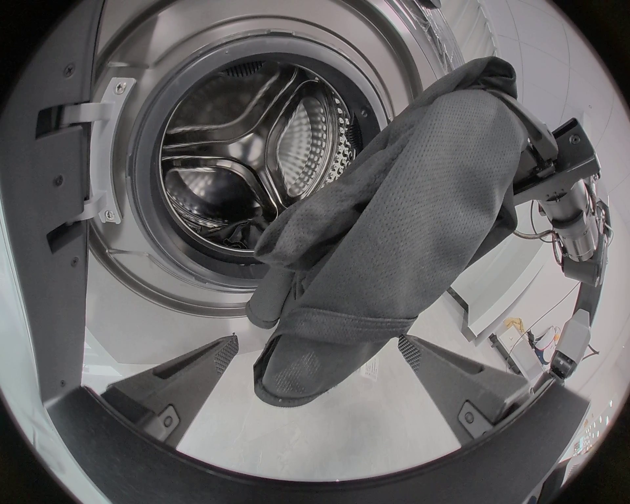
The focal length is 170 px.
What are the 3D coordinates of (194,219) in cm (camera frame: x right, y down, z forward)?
(-34.2, -9.2, 41.5)

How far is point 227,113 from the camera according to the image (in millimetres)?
284

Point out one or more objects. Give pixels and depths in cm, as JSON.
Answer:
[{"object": "steel drum", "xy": [262, 151], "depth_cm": 37.6}]

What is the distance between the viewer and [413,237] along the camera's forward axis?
0.213 feet

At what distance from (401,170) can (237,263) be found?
285 millimetres

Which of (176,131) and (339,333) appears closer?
(339,333)

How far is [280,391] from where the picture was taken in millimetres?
76

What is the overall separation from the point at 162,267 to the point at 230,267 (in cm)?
10.5

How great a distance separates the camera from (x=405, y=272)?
7.1 centimetres

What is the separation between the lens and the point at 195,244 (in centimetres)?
22.1

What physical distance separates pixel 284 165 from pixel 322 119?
0.573ft

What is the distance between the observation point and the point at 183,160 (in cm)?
31.1

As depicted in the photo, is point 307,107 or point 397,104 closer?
point 397,104

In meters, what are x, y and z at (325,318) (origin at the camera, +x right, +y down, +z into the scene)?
(0.005, 0.030, 0.074)

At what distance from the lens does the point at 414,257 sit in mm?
68

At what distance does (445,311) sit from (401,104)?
6.620ft

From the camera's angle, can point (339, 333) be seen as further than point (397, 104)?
No

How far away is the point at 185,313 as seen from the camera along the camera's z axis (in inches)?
8.44
